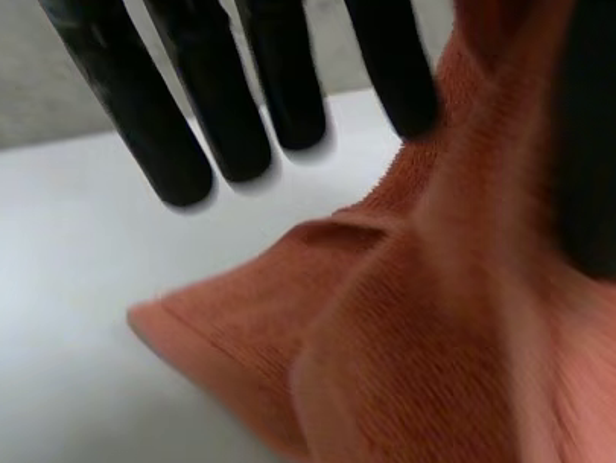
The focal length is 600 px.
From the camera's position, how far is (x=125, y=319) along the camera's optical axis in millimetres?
333

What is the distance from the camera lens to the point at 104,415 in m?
0.278

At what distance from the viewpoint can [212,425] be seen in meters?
0.267

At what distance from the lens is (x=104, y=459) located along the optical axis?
25.8cm

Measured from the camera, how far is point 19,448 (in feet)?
0.869

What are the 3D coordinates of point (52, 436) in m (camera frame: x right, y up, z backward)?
(-0.111, -0.089, -0.269)

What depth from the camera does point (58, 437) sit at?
0.882 ft

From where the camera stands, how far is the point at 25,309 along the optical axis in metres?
0.346

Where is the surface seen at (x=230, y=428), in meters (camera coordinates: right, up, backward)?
(-0.033, -0.086, -0.264)

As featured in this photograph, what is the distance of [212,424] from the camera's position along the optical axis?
10.53 inches

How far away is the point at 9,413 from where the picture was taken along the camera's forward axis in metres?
0.282

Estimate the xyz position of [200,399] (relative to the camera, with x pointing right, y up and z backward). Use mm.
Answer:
(-49, -78, -280)
